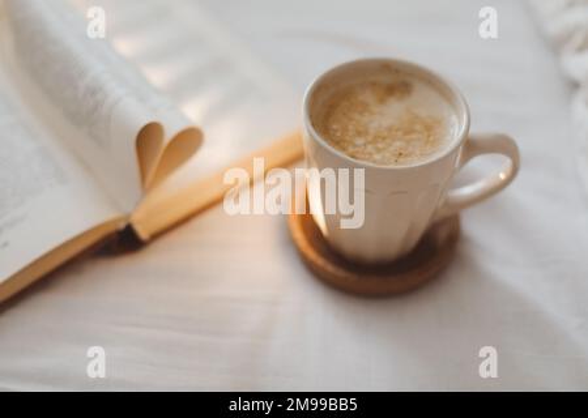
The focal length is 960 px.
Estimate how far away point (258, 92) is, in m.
0.603
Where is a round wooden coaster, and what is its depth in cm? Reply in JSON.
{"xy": [375, 274], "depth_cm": 51.7}
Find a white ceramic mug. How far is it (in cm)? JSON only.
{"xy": [400, 184], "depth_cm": 46.4}
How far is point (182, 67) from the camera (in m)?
0.617
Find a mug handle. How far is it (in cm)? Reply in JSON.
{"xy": [486, 182], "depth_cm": 51.1}
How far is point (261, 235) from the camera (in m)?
0.546
